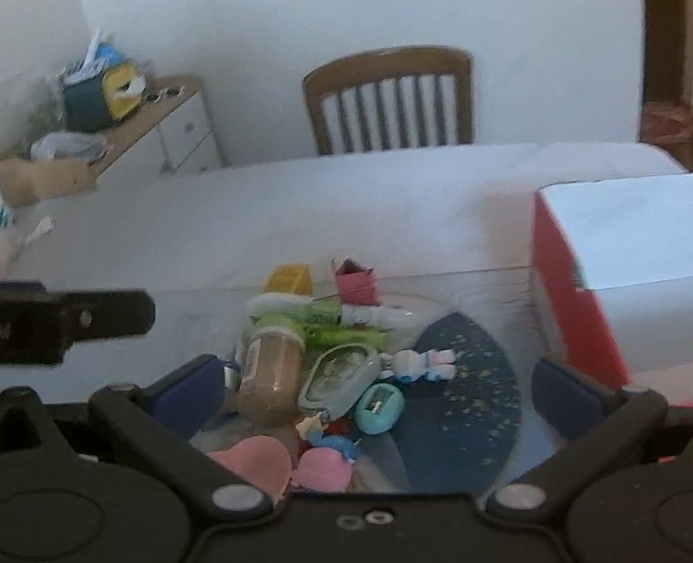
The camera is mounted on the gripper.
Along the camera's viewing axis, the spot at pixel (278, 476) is 30.4 cm out.
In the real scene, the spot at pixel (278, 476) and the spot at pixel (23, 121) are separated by 106.6 cm, point to point.
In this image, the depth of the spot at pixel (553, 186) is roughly 33.9 cm.
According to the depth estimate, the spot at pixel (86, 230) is 69.0 cm from the camera.
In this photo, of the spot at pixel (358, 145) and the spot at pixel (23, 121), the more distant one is the spot at pixel (358, 145).
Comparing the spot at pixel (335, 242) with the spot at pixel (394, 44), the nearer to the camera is the spot at pixel (335, 242).
